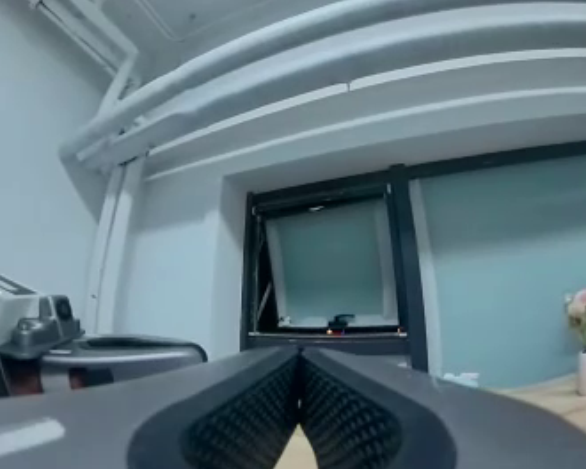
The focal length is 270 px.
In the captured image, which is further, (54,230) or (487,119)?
(54,230)

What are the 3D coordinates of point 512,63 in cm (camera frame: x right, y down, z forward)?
(97.8, -75.7, 85.2)

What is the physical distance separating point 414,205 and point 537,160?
75.1 centimetres

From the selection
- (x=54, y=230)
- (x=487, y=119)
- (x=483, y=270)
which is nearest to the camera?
(x=487, y=119)

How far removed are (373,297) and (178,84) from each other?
1514 millimetres

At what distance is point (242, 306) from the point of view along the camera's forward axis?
1.52 metres

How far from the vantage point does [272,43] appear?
87.4 centimetres

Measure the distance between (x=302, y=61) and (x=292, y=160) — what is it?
0.48 metres

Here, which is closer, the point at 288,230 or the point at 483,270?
the point at 483,270

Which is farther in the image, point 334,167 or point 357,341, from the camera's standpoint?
point 334,167

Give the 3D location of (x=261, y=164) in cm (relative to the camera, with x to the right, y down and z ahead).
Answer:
(-16.8, -37.5, 139.9)

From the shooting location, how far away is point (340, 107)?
1228 millimetres

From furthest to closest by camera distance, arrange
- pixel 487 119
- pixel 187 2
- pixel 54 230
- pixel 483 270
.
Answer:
pixel 187 2, pixel 54 230, pixel 483 270, pixel 487 119

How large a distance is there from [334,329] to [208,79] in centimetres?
149.2

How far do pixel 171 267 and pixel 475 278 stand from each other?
5.362 feet

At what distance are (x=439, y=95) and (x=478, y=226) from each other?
0.69m

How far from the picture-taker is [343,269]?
5.244 ft

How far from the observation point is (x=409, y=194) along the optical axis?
1.30 m

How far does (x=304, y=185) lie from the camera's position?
159.1cm

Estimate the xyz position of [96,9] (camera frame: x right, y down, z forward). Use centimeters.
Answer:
(-132.2, -146.5, 121.4)

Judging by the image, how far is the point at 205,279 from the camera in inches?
53.24

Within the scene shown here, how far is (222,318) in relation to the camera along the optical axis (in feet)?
4.46

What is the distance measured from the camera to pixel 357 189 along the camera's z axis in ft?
4.72
